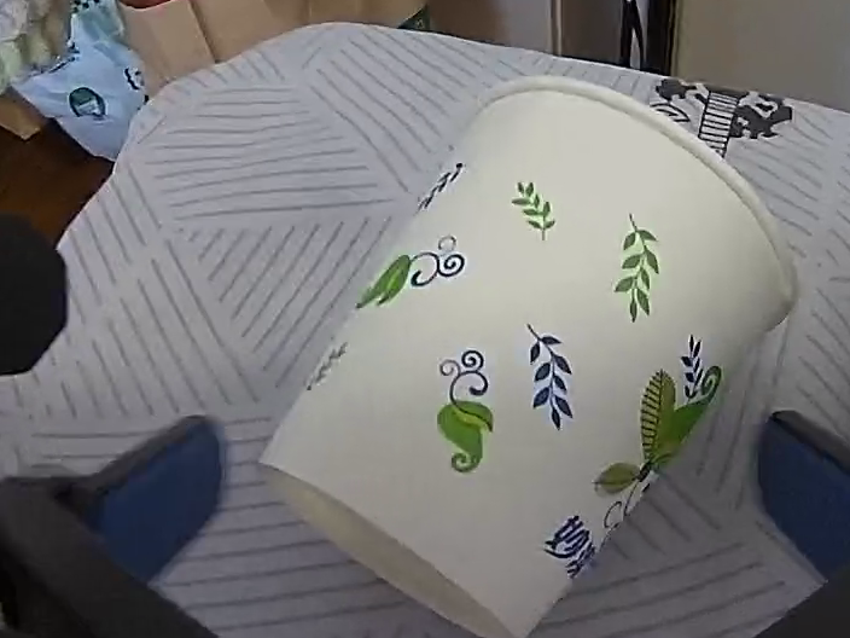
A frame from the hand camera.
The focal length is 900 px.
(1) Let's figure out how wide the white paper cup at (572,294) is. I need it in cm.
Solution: I'd say 5.8 cm.
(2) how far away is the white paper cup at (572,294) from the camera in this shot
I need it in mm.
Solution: Approximately 133 mm.
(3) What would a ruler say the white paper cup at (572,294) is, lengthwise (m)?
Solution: Probably 0.084 m.
